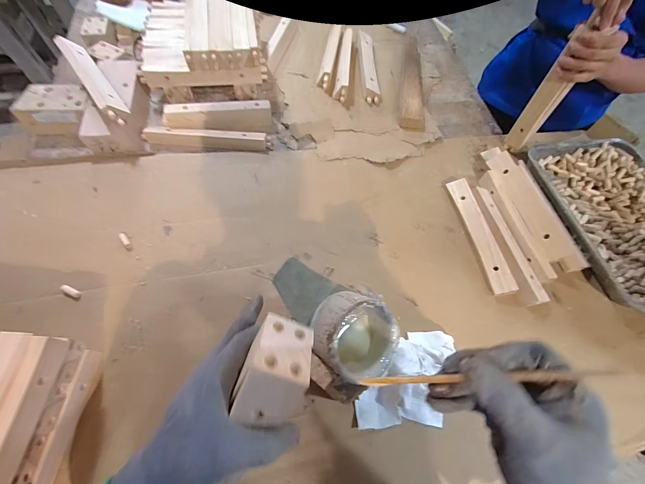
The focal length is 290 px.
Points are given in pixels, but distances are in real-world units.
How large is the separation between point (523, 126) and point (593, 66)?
151 mm

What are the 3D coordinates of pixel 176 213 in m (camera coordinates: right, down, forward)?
(-0.275, -0.054, 0.552)

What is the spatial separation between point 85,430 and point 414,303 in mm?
517

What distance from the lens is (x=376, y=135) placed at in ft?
2.27

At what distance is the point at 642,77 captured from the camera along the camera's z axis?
22.60 inches

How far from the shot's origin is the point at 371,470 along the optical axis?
39.7cm

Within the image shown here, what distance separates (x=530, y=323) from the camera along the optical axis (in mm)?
509

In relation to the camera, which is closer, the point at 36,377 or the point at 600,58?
the point at 36,377

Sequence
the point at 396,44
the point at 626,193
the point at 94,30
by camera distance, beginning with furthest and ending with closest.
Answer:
the point at 396,44 → the point at 94,30 → the point at 626,193

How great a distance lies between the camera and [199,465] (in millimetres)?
192

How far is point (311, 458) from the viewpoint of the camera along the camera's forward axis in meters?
0.40

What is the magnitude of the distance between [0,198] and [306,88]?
0.66 m

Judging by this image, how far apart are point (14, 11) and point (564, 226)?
2.24 m

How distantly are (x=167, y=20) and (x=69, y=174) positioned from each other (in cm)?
45.6

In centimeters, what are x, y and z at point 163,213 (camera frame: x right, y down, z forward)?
(-29.9, -5.4, 54.9)

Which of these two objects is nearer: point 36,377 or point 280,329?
point 280,329

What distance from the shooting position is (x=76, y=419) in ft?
1.28

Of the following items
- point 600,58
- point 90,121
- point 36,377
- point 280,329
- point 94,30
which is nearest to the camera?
point 280,329

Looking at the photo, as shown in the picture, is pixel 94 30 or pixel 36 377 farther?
pixel 94 30

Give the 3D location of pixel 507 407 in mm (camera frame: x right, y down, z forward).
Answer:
(110, 98, 174)

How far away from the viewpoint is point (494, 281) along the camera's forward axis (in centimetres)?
53.0

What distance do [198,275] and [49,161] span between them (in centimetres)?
42.0

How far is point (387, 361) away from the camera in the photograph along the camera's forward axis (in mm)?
314
